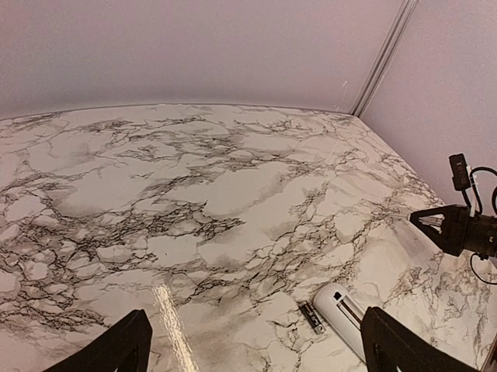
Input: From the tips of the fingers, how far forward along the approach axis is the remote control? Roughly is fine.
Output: 11 centimetres
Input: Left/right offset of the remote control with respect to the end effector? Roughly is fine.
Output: 9 centimetres right
